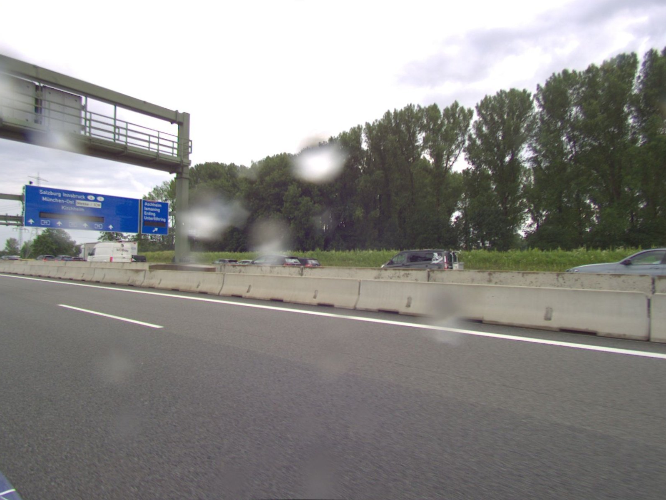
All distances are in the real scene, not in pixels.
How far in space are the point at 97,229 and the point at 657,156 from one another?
92621 mm

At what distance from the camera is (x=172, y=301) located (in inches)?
538

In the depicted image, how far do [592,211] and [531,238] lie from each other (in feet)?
37.9

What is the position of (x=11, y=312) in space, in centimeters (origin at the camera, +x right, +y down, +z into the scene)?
(-851, 162, 1041)

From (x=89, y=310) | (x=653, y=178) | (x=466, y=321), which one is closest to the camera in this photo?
(x=466, y=321)

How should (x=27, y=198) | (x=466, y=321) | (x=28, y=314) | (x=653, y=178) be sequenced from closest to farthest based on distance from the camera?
1. (x=466, y=321)
2. (x=28, y=314)
3. (x=27, y=198)
4. (x=653, y=178)

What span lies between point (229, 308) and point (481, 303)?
6.50 m

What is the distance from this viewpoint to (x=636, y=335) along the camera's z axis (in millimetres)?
7454

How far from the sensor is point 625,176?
71810 millimetres

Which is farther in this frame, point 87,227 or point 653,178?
point 653,178

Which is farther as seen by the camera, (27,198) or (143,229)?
(143,229)

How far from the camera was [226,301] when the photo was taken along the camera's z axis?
13.3m

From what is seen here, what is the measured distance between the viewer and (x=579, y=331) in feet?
26.6

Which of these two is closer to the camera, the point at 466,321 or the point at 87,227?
the point at 466,321

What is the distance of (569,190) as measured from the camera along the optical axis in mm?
78345

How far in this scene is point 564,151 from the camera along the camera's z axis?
251ft

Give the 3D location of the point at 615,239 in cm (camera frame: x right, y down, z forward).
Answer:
(4782, -175, 7449)

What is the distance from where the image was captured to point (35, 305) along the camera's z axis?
1210cm

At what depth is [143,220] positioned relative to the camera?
222 feet

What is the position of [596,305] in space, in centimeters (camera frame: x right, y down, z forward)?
(478, 99, 796)

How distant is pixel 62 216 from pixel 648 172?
300 feet

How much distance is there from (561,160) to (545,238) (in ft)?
45.7

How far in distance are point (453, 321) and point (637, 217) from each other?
292 ft
